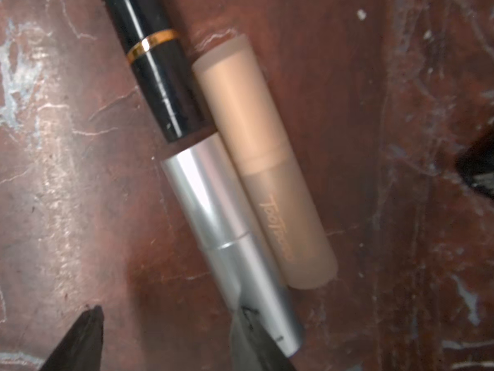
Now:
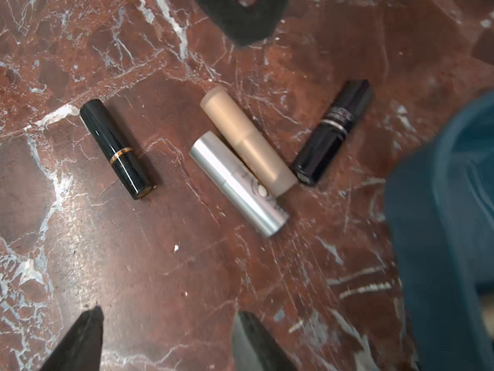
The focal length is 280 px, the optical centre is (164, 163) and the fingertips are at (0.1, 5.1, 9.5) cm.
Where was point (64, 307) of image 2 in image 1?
[9, 292]
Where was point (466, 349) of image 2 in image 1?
out of view
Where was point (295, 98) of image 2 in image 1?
out of view
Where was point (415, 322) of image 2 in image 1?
out of view
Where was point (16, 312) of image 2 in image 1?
out of view
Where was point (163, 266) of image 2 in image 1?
[187, 266]
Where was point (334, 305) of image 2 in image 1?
out of view
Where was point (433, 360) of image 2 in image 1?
out of view
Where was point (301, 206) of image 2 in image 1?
[449, 223]
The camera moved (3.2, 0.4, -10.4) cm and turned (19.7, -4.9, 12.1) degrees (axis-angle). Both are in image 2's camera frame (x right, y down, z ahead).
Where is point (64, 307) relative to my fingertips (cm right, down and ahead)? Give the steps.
Same point in image 1: (9, 292)
Lens distortion: small
Corrected for the turn = (9, 292) rotated by (-19.7, 4.9, -12.1) degrees = (48, 465)
Disparity in y = 465 - 307 = 158 px
Pixels from centre = 465 - 163 = 302 px
Depth = (focal length * move down - pixels from centre * move ahead) / disparity = (280 * 0.4 - 302 * (-10.4)) / 158 = (112 - (-3140.8)) / 158 = 3252.8 / 158 = 20.6 cm
Right of the camera ~ -7.4 cm
Down from the camera ~ 9.9 cm
From the fingertips = (right, down, depth) - fingertips = (-7.4, 9.9, 20.6) - (0.1, 5.1, 9.5) = (-7.5, 4.8, 11.1) cm
Between the fingers? no
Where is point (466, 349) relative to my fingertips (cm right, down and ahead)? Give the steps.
Same point in image 1: out of view, so can't triangulate
Depth ~ 11.9 cm
Right of the camera ~ 12.9 cm
Down from the camera ~ 7.4 cm
From the fingertips = (right, down, depth) - fingertips = (12.9, 7.4, 11.9) - (0.1, 5.1, 9.5) = (12.8, 2.3, 2.4) cm
Between the fingers? no
